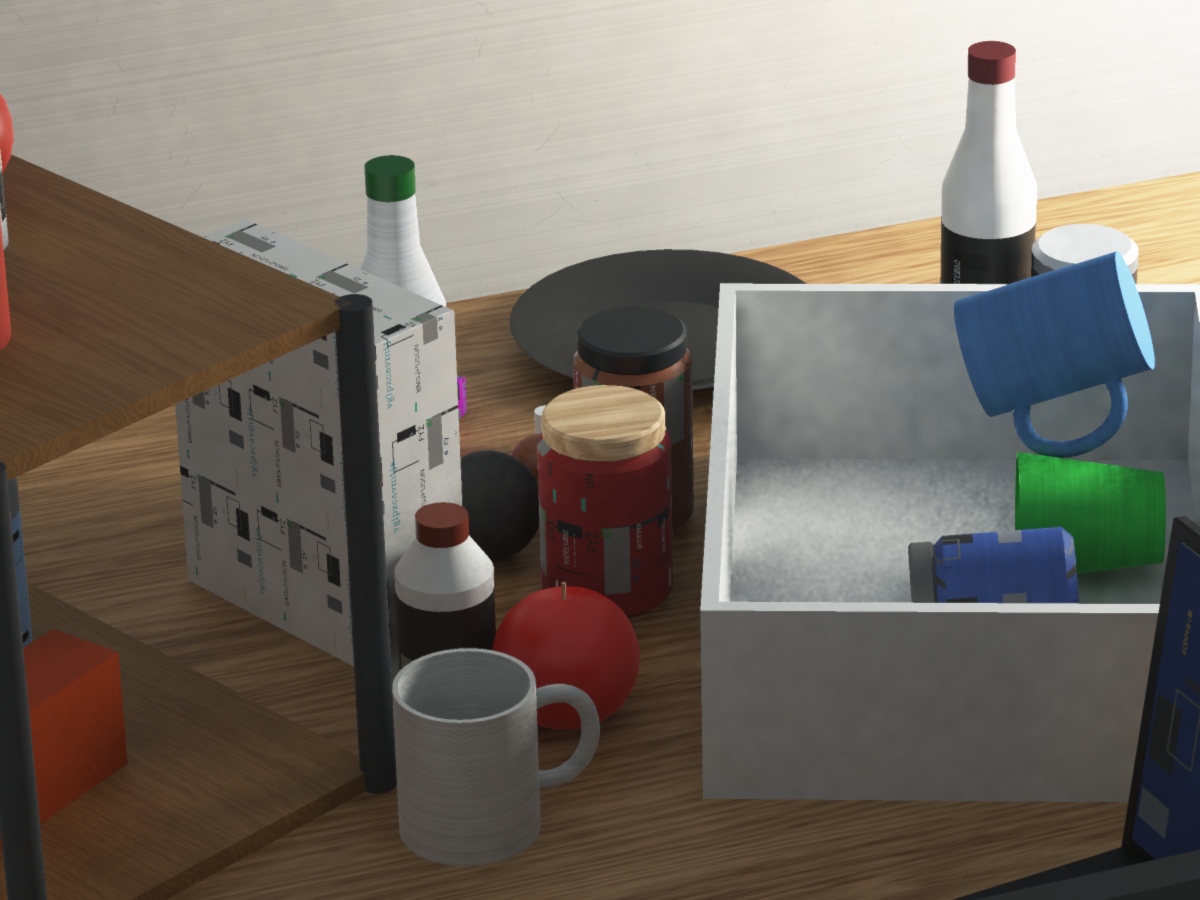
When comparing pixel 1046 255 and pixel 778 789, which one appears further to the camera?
pixel 1046 255

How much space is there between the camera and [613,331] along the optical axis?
2.722 meters

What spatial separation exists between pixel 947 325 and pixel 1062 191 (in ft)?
1.897

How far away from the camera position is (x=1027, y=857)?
2442 mm

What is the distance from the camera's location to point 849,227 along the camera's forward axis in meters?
3.295

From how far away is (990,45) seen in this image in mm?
2833

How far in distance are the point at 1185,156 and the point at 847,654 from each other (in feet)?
3.336

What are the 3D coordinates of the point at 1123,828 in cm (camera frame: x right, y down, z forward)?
(28.4, 20.6, 246.5)

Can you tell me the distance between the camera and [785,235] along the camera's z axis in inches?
129.13

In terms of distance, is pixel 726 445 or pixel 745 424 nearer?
pixel 726 445

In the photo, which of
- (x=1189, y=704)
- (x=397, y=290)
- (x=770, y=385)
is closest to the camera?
(x=1189, y=704)

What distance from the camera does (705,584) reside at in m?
2.469

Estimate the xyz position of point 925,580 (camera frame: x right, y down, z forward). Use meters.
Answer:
(0.186, 0.074, 2.588)

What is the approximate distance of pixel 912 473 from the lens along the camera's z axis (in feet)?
9.251

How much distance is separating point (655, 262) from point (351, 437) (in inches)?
26.94

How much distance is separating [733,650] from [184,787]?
0.314m

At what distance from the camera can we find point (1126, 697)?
245.7 cm
